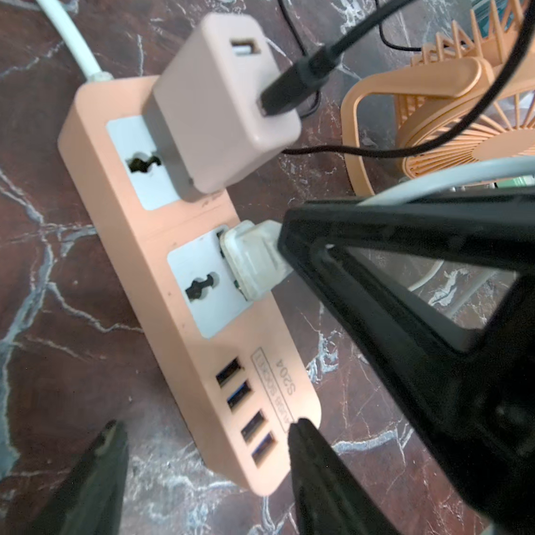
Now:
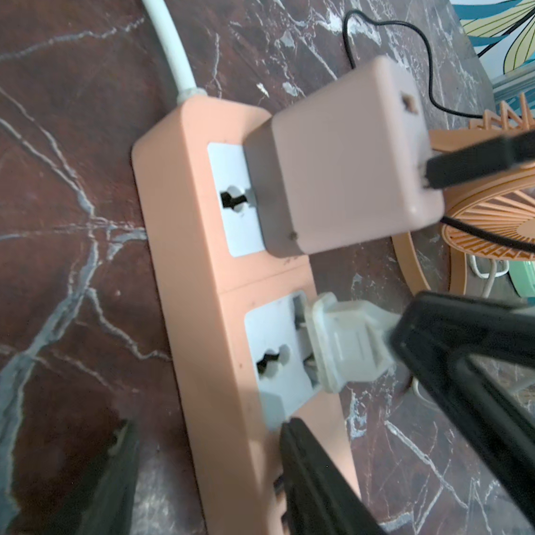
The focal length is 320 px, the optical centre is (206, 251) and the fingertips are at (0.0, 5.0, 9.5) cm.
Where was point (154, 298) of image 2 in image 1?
[111, 281]
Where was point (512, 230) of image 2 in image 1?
[468, 154]
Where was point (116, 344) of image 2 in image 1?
[80, 323]
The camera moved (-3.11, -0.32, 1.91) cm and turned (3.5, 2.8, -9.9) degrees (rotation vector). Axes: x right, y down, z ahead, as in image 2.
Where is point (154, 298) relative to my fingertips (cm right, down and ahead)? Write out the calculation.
Match in image 1: (111, 281)
Lens distortion: small
With the camera's turn undone = (111, 281) rotated by (-3.5, -2.8, 9.9) degrees = (88, 283)
Disparity in x = 88 - 154 = -66 px
Pixels from centre = 88 - 206 = -118 px
Depth = (focal length · move right - pixels from centre · move ahead) / disparity = (320 · (-3.11) - (-118) · 1.91) / (-66) = (-995.2 - (-225.38)) / (-66) = -769.82 / (-66) = 11.7 cm
Right of the camera = (x - centre x) · depth / focal length = (154 - 206) · 11.7 / 320 = -1.9 cm
Down from the camera = (y - centre y) · depth / focal length = (298 - 251) · 11.7 / 320 = 1.7 cm
Offset = (right, down, depth) - fingertips = (-1.9, 1.7, 11.7) - (0.0, 5.0, 9.5) = (-1.9, -3.3, 2.2) cm
Between the fingers? no
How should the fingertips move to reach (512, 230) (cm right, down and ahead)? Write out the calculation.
Match in image 1: (468, 154)
Lens distortion: small
With the camera's turn undone = (468, 154) rotated by (-3.5, -2.8, 9.9) degrees = (450, 221)
Disparity in x = 450 - 512 = -62 px
Pixels from centre = 450 - 206 = 244 px
Depth = (focal length · move right - pixels from centre · move ahead) / disparity = (320 · (-3.11) - 244 · 1.91) / (-62) = (-995.2 - 466.04) / (-62) = -1461.24 / (-62) = 23.6 cm
Right of the camera ≈ 22.7 cm
Down from the camera ≈ -1.4 cm
Offset = (right, down, depth) - fingertips = (22.7, -1.4, 23.6) - (0.0, 5.0, 9.5) = (22.7, -6.4, 14.1) cm
Between the fingers? no
